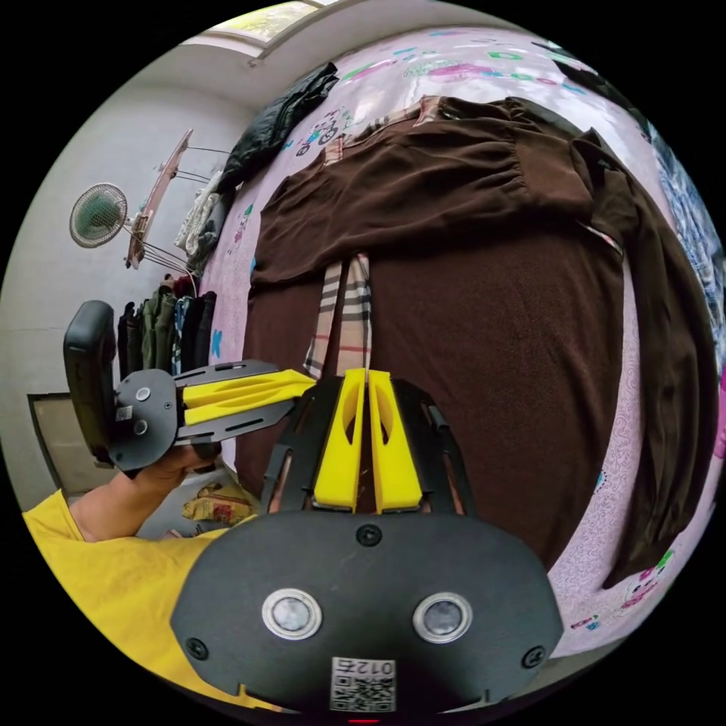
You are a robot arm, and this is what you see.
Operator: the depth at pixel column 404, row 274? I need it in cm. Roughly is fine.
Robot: I'd estimate 20 centimetres.
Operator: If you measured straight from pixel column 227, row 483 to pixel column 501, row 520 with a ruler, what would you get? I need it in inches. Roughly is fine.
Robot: 100 inches
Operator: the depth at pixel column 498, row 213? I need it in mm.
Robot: 129 millimetres from the camera.
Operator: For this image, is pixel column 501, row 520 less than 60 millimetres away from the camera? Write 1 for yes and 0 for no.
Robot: 0
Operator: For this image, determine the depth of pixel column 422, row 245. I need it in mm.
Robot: I'd estimate 185 millimetres.
